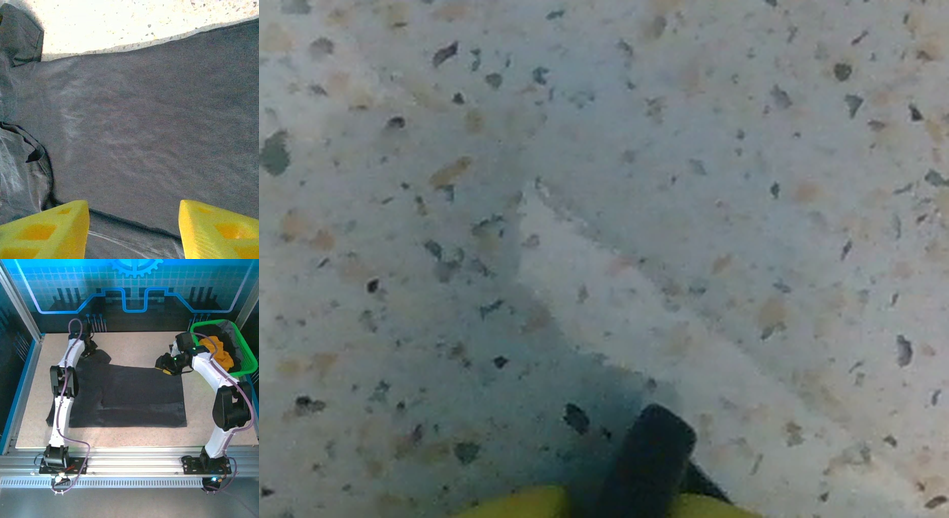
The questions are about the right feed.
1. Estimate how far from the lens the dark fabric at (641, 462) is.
85 millimetres
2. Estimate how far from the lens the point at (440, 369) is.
87 millimetres
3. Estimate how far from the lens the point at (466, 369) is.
88 millimetres
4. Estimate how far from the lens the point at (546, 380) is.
91 millimetres
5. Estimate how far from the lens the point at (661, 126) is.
92 millimetres
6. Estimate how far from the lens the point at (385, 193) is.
85 millimetres
